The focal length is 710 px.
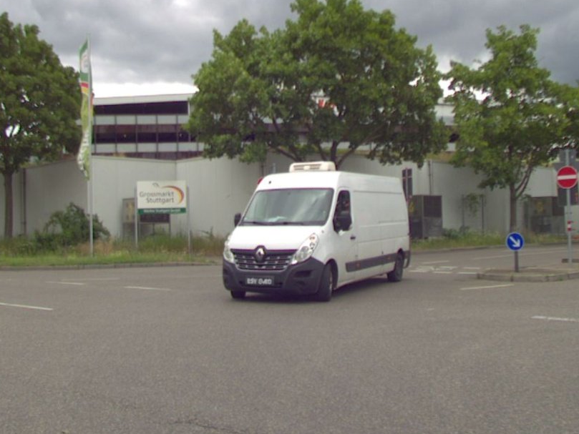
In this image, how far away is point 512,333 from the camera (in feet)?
28.7

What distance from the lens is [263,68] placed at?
1073 inches

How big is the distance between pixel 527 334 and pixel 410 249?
8656mm

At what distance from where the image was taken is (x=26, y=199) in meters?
35.8

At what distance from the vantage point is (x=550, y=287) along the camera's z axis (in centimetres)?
1457

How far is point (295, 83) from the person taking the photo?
29.1 metres

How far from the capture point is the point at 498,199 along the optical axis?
137 feet

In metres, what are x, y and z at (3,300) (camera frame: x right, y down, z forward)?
(-5.48, 1.56, 13.29)

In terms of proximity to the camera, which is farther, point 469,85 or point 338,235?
point 469,85

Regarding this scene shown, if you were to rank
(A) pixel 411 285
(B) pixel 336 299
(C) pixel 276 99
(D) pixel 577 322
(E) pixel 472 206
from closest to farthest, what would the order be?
(D) pixel 577 322, (B) pixel 336 299, (A) pixel 411 285, (C) pixel 276 99, (E) pixel 472 206

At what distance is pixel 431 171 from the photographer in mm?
38041

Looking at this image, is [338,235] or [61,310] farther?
[338,235]

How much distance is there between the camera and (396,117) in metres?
31.8

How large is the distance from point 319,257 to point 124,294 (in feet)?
13.9

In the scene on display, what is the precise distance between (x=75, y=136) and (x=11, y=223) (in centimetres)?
541

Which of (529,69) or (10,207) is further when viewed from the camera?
(529,69)

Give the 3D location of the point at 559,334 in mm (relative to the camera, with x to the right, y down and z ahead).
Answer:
(3123, 1338, 8592)

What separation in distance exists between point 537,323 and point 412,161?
29.1 meters

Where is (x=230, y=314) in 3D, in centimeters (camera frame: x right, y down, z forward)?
(-91, 145, 1082)

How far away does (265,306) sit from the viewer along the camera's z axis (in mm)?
12015

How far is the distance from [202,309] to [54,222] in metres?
20.5

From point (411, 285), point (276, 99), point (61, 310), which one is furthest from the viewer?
point (276, 99)

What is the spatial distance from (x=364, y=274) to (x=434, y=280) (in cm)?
262
